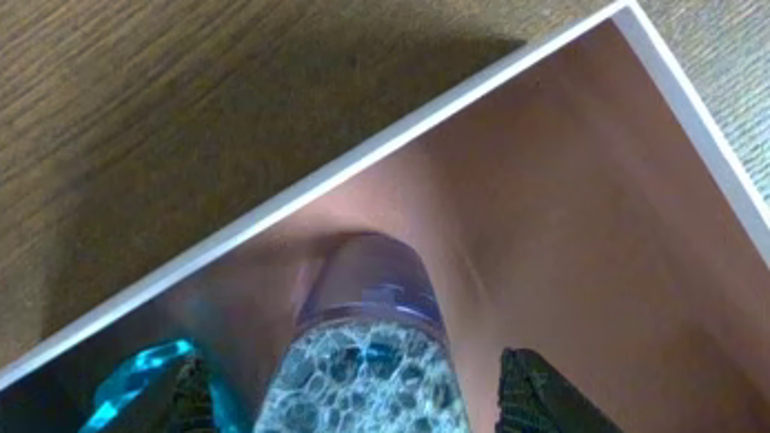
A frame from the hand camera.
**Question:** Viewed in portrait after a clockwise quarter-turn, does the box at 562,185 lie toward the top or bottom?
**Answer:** bottom

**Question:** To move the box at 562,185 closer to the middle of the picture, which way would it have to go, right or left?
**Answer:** left

